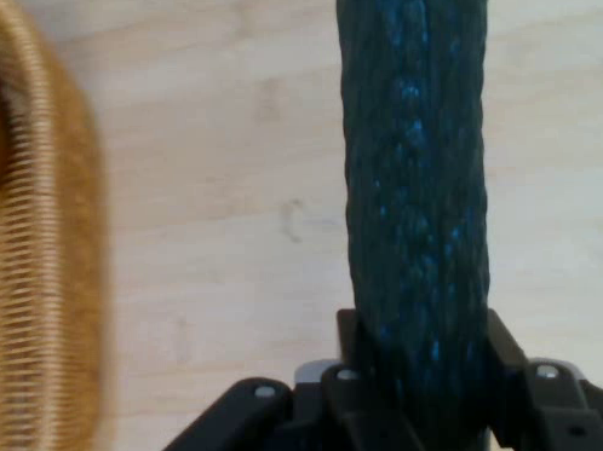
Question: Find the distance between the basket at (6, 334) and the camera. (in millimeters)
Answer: 389

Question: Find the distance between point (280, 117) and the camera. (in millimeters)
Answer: 382

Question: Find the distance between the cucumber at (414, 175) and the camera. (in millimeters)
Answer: 146

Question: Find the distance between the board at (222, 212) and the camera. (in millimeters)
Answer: 383

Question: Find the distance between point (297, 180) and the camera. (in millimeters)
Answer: 373

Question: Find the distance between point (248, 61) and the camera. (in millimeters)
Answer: 393

